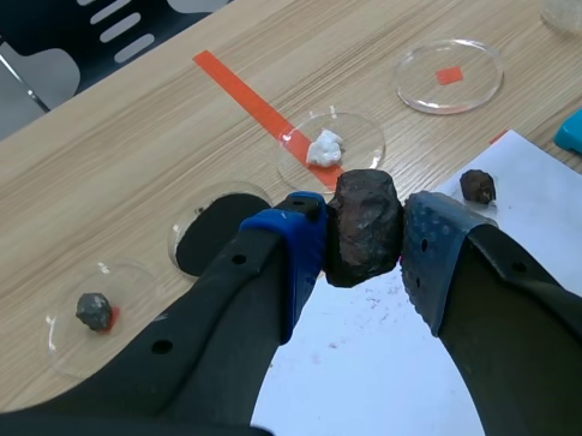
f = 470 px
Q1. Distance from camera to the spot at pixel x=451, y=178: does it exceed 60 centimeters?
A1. no

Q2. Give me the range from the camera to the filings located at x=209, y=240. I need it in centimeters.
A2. 37.1 centimeters

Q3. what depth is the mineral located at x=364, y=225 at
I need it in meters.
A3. 0.120 meters

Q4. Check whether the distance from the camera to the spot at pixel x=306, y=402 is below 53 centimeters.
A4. yes

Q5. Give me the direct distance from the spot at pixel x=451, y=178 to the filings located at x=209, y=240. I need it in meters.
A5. 0.191 meters

